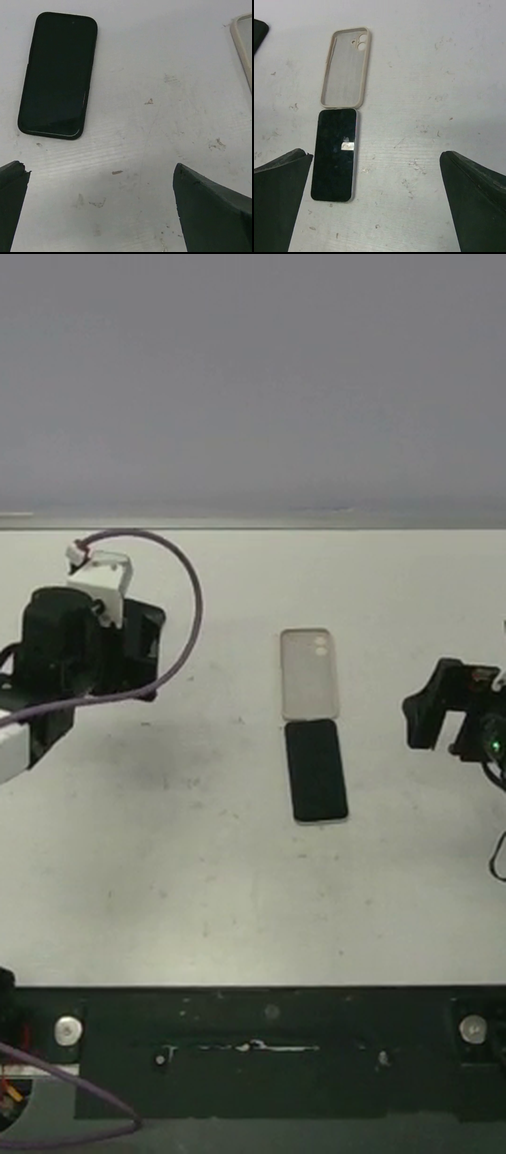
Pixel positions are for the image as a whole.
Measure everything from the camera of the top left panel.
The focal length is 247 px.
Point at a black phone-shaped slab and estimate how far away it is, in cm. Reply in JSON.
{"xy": [57, 74], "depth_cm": 28.8}
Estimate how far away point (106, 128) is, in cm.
29.2
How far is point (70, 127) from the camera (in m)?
0.282
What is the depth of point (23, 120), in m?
0.282
